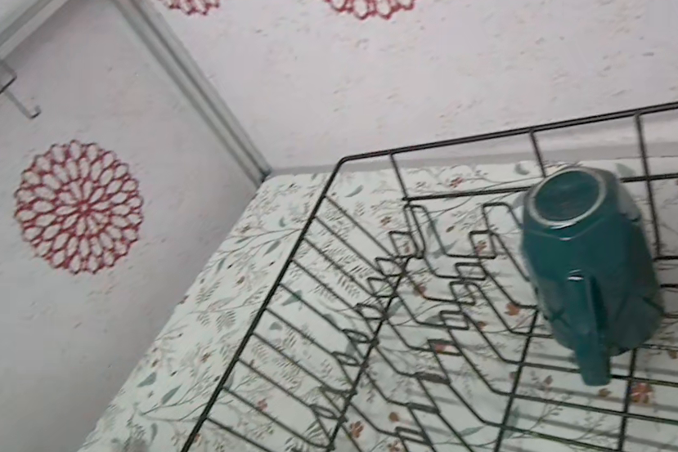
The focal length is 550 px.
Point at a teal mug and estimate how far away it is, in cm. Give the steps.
Position in the image: (583, 235)
Edge pixels: (565, 169), (613, 353)
Size in the image = √((613 - 565)² + (353 - 169)²) = 190 px
Physical size ≈ 12.3 cm
Distance = focal length · physical size / size in the image = 550 · 12.3 / 190 = 35.6 cm
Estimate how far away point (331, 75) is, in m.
0.706
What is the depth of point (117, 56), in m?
0.760
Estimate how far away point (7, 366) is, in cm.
70.4
